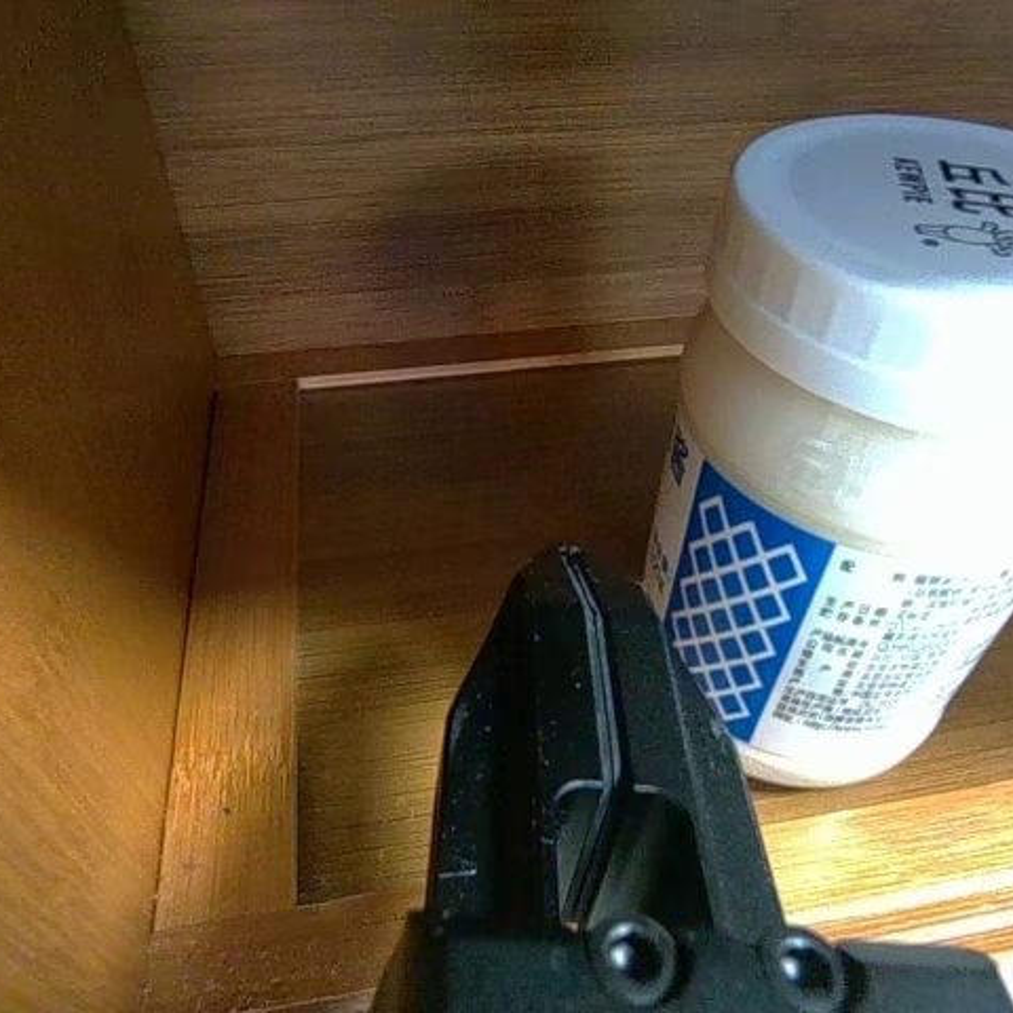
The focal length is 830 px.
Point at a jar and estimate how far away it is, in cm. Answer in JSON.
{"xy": [891, 454], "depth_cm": 10.4}
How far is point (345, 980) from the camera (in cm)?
13.5
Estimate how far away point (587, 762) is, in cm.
7.1
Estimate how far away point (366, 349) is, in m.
0.28
